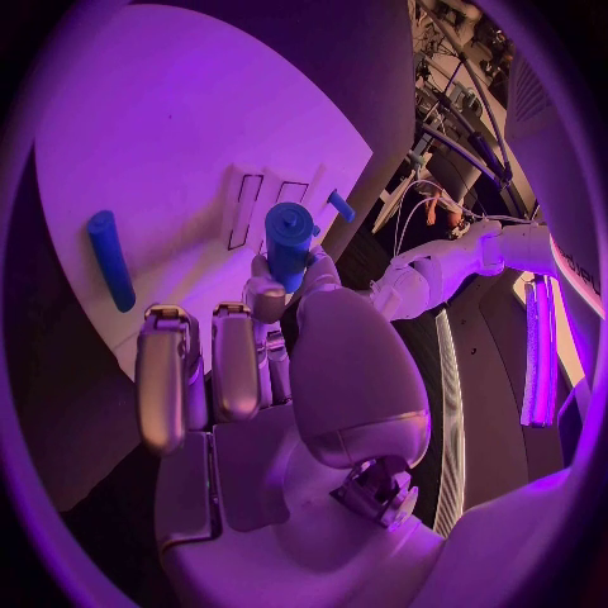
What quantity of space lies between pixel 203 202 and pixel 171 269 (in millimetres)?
47

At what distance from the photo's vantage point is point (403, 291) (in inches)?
11.55

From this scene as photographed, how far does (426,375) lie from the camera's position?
1577mm

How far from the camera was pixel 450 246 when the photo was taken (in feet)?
0.945

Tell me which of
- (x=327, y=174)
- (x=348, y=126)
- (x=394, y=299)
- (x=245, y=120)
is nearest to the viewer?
(x=245, y=120)

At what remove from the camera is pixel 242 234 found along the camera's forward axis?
0.135 metres

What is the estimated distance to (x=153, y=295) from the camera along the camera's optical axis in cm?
10.3

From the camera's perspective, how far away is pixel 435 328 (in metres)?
2.329

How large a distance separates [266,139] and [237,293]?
15.3cm

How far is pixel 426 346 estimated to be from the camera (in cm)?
187.5

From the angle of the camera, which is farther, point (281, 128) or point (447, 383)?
point (447, 383)

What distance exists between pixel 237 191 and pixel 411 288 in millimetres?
319

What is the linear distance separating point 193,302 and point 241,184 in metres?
0.106

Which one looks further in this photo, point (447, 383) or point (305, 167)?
point (447, 383)

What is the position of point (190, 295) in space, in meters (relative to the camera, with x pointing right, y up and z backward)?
(-0.104, 0.006, -0.143)

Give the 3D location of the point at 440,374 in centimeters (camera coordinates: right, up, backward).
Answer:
(192.0, -77.0, -177.9)

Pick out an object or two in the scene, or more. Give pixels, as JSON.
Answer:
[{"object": "blue peg", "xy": [288, 245]}, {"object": "blue rod", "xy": [112, 260]}, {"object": "board", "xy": [166, 141]}]

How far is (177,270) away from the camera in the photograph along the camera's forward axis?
0.112 m
